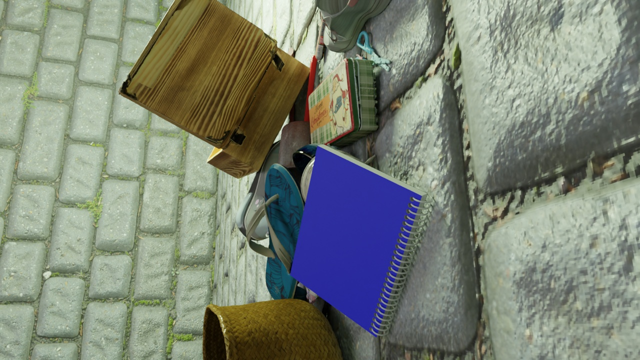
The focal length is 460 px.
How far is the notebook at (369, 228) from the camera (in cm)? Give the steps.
Opposite edges: (378, 170), (329, 304)
True span across the view ≈ 18.8 cm
Apparent span = √((378 − 329)² + (304 − 170)²) = 143 px
Depth = focal length × true span ÷ apparent span = 460 × 18.8 ÷ 143 = 60.5 cm
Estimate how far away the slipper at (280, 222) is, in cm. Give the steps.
Opposite edges: (283, 166), (271, 296)
True span across the view ≈ 23.2 cm
Apparent span = √((283 − 271)² + (296 − 166)²) = 131 px
Depth = focal length × true span ÷ apparent span = 460 × 23.2 ÷ 131 = 81.5 cm
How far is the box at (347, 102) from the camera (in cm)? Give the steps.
Opposite edges: (344, 59), (344, 146)
True span across the view ≈ 14.6 cm
Apparent span = 146 − 59 = 87 px
Depth = focal length × true span ÷ apparent span = 460 × 14.6 ÷ 87 = 77.2 cm
